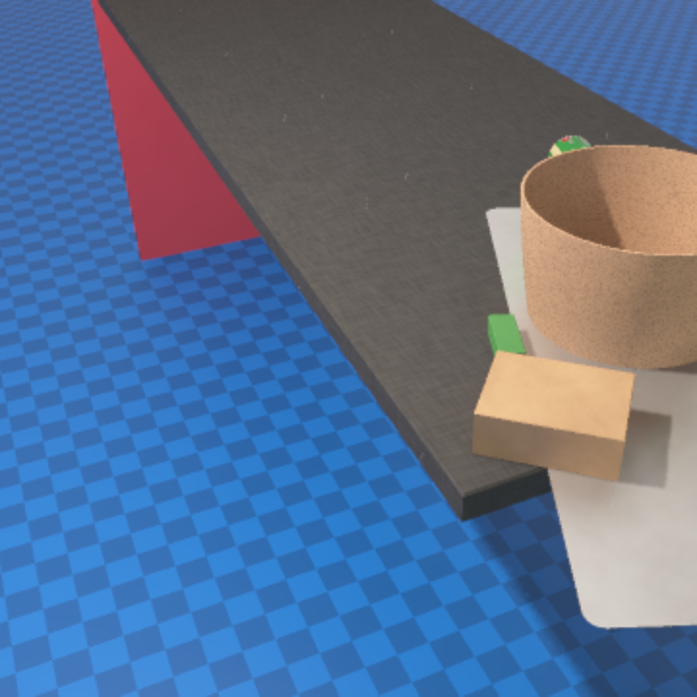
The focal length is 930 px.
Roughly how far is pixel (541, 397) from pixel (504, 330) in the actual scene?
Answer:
Approx. 124 millimetres
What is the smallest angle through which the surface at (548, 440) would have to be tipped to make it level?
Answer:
Approx. 90°
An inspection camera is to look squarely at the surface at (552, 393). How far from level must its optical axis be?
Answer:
Approx. 90°
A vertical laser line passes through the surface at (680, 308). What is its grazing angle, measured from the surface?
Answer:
Approx. 7°
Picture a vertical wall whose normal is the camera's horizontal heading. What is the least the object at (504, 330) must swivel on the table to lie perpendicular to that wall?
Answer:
Approx. 0°
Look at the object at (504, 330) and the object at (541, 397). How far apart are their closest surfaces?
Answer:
Approx. 25 millimetres
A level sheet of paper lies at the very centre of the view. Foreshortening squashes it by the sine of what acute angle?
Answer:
Approx. 35°
